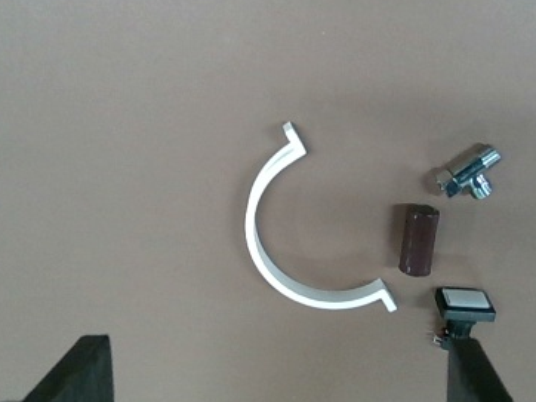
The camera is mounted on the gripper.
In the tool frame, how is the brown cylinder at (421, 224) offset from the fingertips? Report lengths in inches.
right by 4.1, down by 1.3 and forward by 13.8

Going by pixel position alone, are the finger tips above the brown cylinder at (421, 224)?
no

